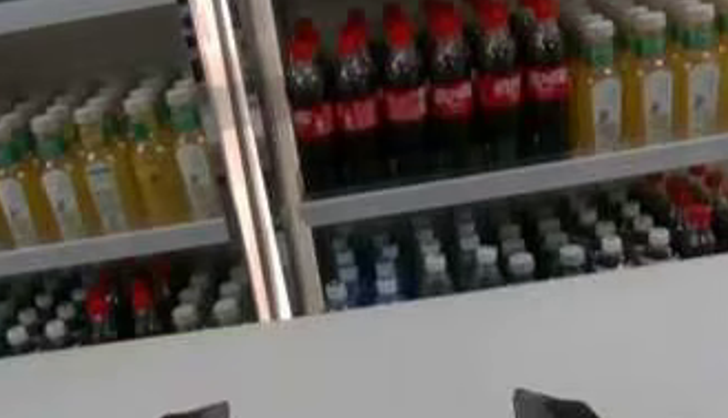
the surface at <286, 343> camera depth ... 56.9cm
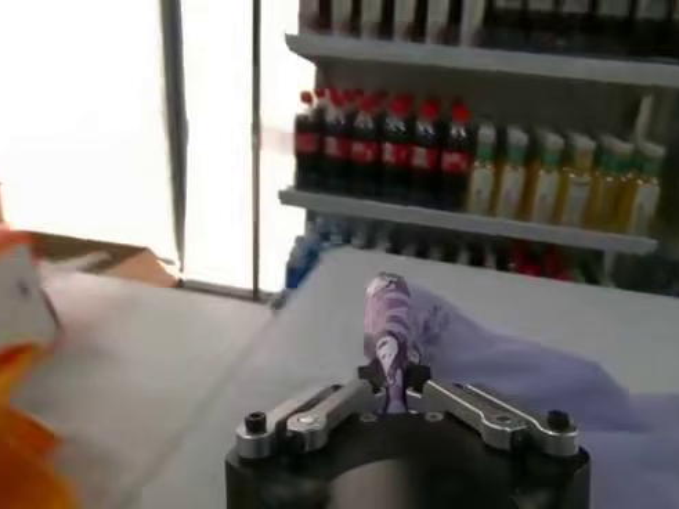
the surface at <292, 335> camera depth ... 40.1cm
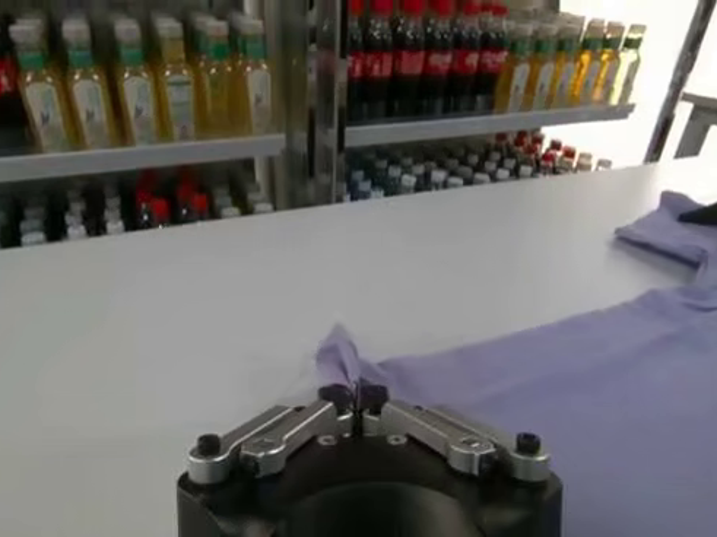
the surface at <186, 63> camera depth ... 83.9cm
